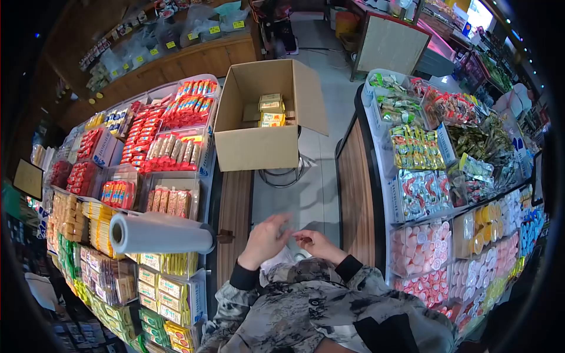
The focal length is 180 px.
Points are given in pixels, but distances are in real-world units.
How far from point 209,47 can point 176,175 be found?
1.480 metres

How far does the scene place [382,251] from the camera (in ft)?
1.966

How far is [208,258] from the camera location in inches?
25.32

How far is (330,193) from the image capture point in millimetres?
1401

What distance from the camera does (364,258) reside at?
0.771m

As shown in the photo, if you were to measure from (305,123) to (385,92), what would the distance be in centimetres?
51.5

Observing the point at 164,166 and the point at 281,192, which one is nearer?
the point at 164,166

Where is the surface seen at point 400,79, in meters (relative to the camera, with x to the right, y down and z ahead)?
(0.694, -0.540, 0.775)

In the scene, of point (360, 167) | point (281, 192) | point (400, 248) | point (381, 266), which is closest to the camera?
point (400, 248)

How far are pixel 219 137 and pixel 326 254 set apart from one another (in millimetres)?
509

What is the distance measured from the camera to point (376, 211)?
0.687 m

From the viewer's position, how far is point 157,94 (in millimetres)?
928

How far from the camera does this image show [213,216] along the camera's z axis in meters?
0.703

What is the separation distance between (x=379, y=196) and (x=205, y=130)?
2.585 feet

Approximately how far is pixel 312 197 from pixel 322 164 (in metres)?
0.299

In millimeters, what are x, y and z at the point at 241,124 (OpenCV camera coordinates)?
(-209, -259, 930)

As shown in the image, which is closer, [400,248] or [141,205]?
[400,248]

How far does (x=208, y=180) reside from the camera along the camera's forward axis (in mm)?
765

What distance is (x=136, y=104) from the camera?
2.766 ft

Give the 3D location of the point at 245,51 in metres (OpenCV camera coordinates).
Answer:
(-0.346, -1.194, 1.474)

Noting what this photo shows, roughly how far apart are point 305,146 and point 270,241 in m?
1.281

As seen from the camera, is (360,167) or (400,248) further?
(360,167)

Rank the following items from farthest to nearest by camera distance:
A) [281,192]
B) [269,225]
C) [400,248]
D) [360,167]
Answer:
[281,192], [360,167], [400,248], [269,225]
